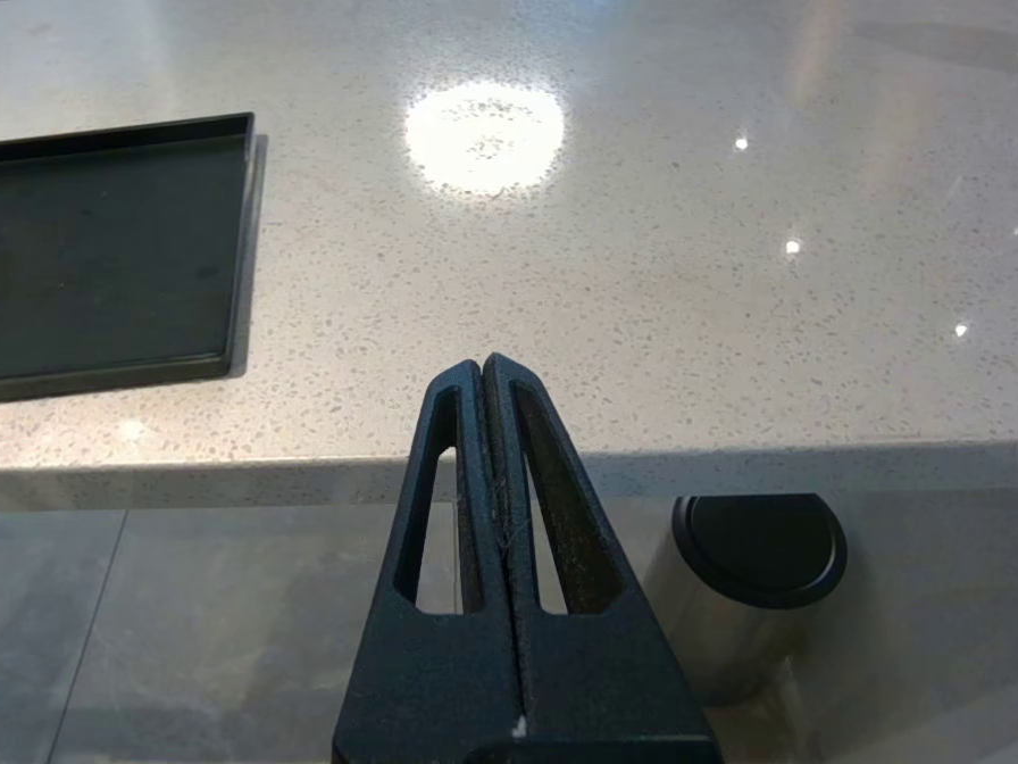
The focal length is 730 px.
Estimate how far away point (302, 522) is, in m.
1.187
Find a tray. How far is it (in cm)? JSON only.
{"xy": [5, 271], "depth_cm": 41.2}
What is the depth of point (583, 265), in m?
0.391
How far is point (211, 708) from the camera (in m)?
1.000
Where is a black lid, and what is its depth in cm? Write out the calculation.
Position in the image: (762, 541)
Endpoints: (679, 551), (845, 551)
Apparent size = 845 - 679 = 166 px
Actual size: about 18.1 cm
Distance = focal length * actual size / apparent size = 730 * 18.1 / 166 = 79.6 cm
